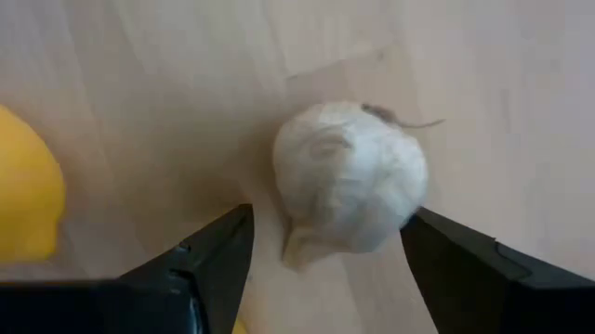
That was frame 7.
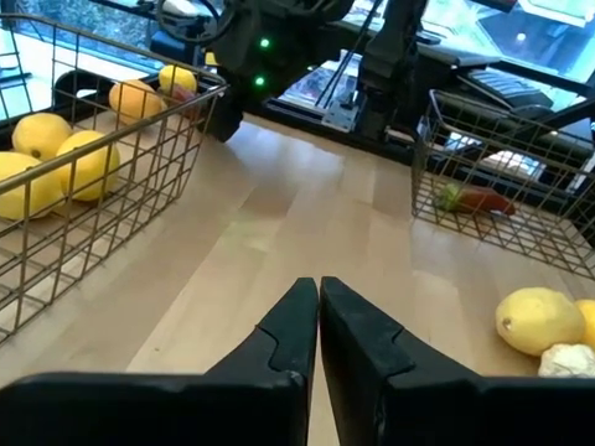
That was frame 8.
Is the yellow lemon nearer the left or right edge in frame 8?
right
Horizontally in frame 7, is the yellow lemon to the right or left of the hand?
left
